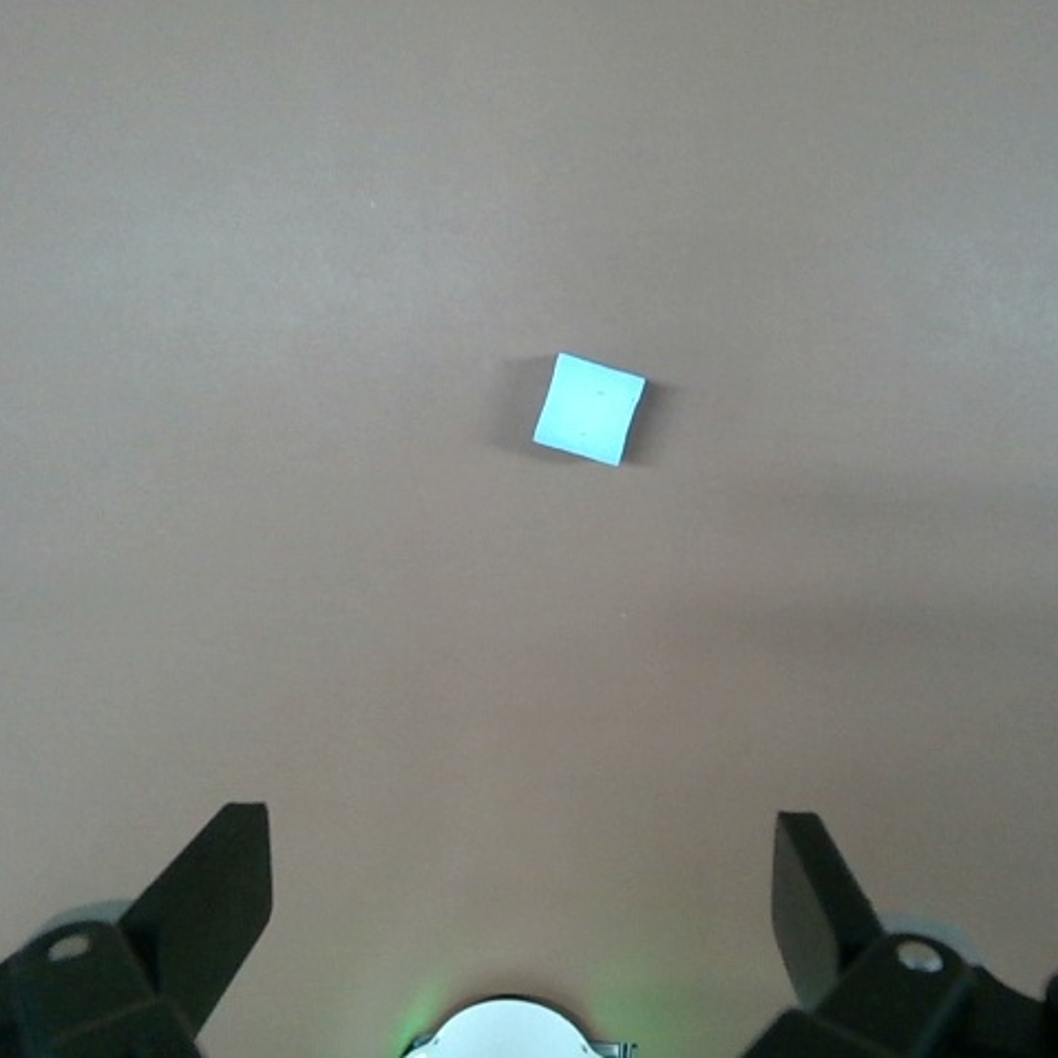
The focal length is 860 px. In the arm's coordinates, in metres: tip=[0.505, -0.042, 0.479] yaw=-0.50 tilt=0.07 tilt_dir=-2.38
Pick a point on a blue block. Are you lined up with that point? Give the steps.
Blue block: at (593, 407)
Going straight down, the gripper lands at: (577, 520)
Error right in the image ≈ 0.014 m
Error up in the image ≈ 0.084 m
Image right, in the arm's axes = (cos(yaw), sin(yaw)) = (cos(-0.50), sin(-0.50)) = (0.878, -0.479)
Image up, in the arm's axes = (-sin(yaw), cos(yaw)) = (0.479, 0.878)
Move = error right · image right + error up · image up = 0.014 · (0.878, -0.479) + 0.084 · (0.479, 0.878) = (0.053, 0.067) m
Goal = tip + move = (0.505, -0.042) + (0.053, 0.067) = (0.558, 0.025) m
Length of the move = √(0.053² + 0.067²) = 0.085 m
Lined up (within 0.02 m)? 0.085 ≥ 0.02, so no
